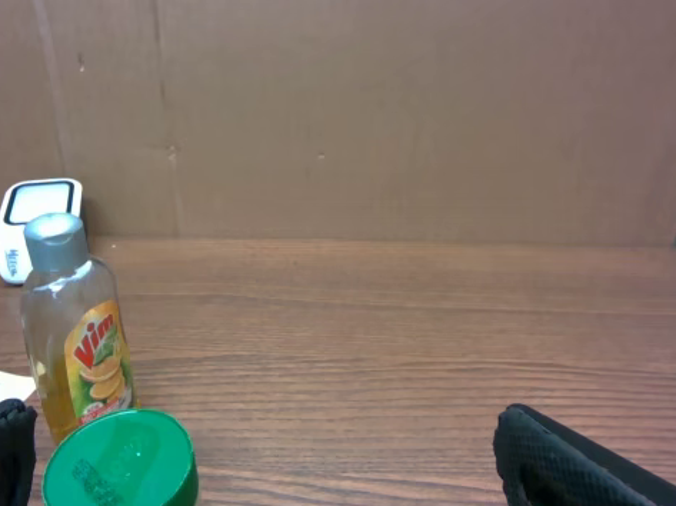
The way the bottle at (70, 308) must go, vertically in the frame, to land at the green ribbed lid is down.
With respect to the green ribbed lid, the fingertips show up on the right side of the frame.
